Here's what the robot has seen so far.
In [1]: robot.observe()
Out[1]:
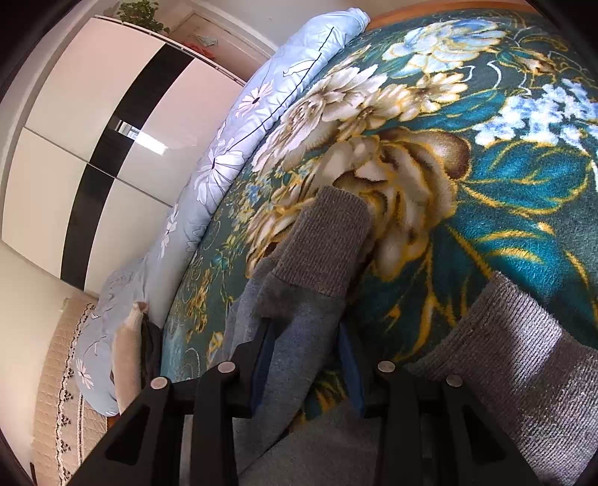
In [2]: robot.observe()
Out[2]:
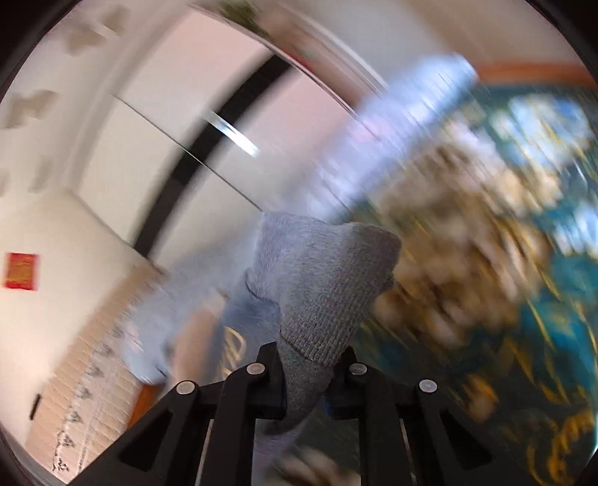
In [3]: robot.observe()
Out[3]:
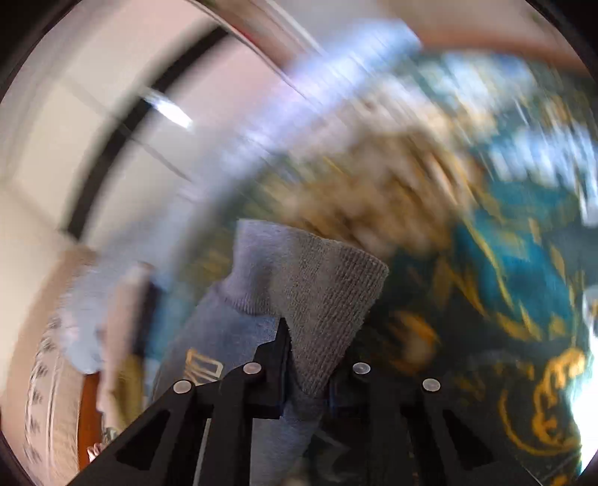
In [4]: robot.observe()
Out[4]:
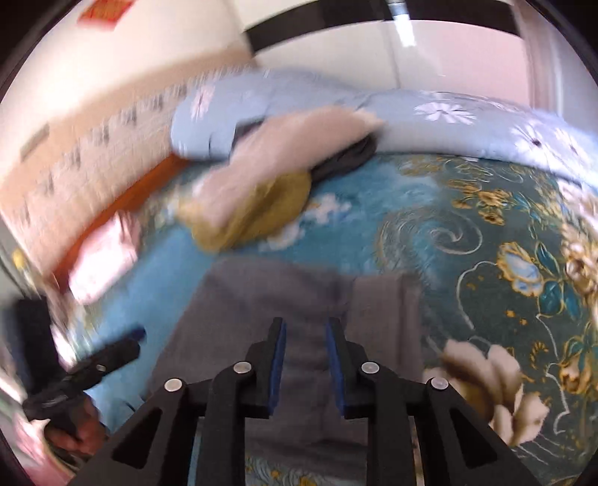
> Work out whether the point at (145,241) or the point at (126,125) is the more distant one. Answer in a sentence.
The point at (126,125) is further away.
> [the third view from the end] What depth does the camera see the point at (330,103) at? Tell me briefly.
Maybe 1.389 m.
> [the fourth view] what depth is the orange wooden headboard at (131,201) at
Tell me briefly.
Approximately 0.794 m.
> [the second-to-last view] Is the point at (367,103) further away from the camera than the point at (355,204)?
yes
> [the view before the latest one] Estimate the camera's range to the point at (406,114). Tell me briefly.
About 0.216 m.
